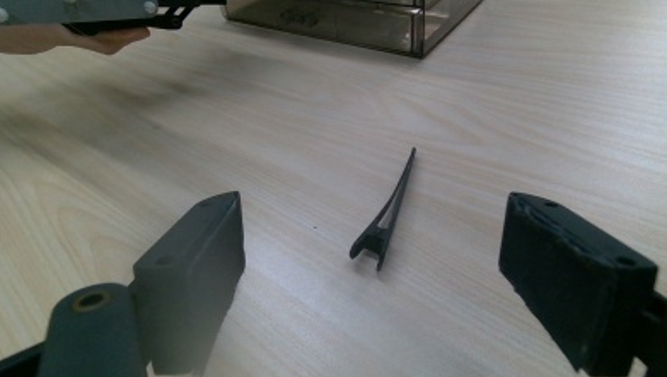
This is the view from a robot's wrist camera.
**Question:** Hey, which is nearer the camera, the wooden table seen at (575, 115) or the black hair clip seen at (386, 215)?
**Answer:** black hair clip

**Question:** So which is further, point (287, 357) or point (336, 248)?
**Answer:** point (336, 248)

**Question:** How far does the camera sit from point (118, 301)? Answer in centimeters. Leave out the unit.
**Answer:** 6.0

